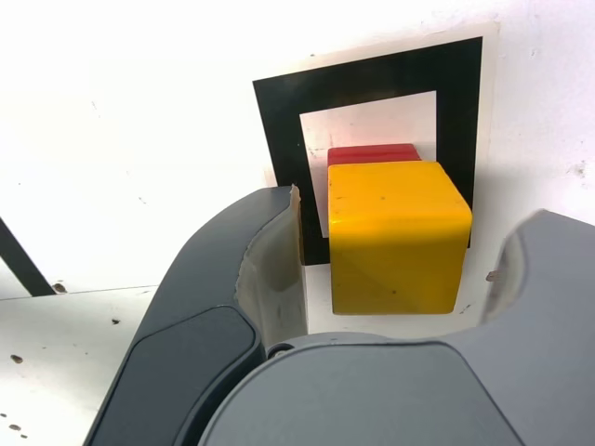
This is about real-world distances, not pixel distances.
Quick check: how far is pixel x=472, y=68 from pixel x=41, y=336?

33.0 cm

What's the z-distance of pixel x=472, y=68 from the camera?

15.2 cm

Say whether pixel x=41, y=336 is located less than 18 cm from the camera that shot this. (yes/no)

no

Measured from the camera, is pixel x=70, y=251 farther than pixel x=470, y=173? (yes/no)

yes

Tell me: pixel x=138, y=21 or pixel x=112, y=357, which is nearer the camera?

pixel x=138, y=21

please estimate depth for pixel x=52, y=137

18.5 cm

For the log: distance between pixel x=70, y=251 and pixel x=138, y=21?

14.6 cm

